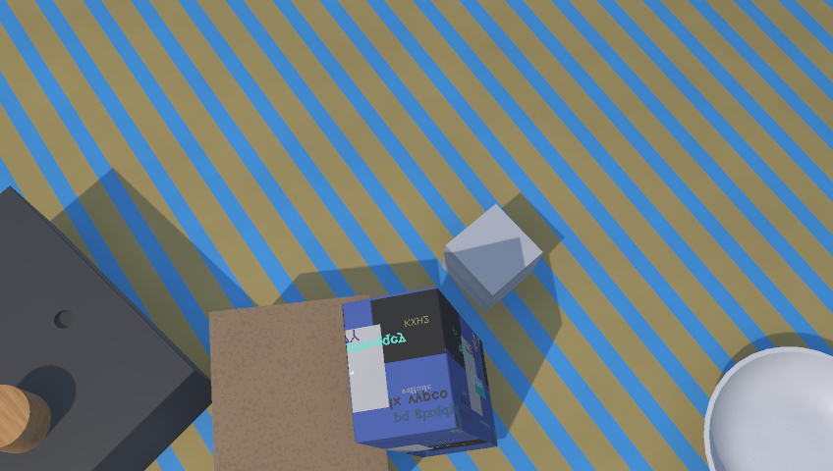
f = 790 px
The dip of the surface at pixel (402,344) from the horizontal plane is 15 deg.
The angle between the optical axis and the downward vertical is 20 deg.
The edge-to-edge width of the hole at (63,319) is 10 mm.
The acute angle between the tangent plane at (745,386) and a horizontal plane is 40 deg.
